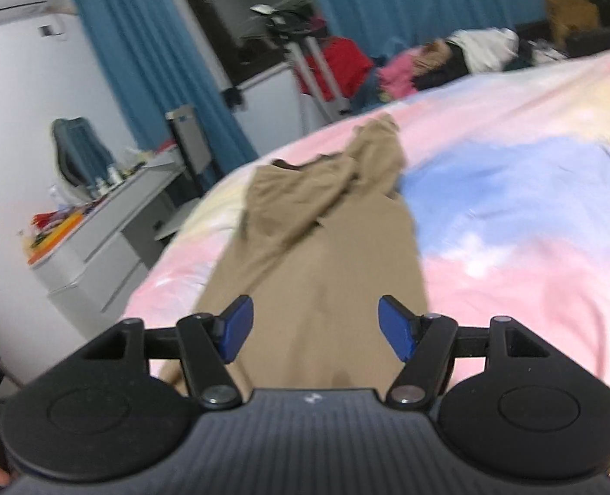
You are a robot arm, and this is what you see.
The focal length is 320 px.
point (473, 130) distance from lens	458 millimetres
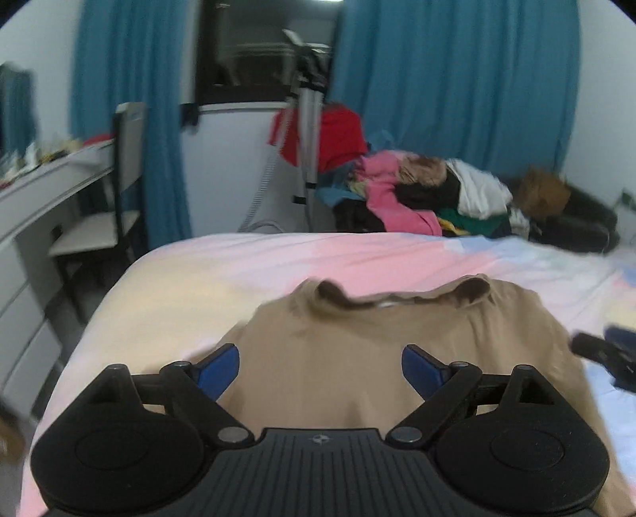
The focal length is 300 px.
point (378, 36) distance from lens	1016 millimetres
